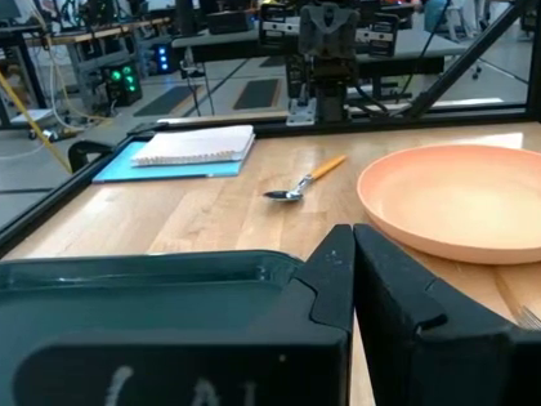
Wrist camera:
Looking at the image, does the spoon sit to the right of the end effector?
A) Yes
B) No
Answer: B) No
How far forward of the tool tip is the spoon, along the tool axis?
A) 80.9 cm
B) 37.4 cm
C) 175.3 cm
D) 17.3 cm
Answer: B) 37.4 cm
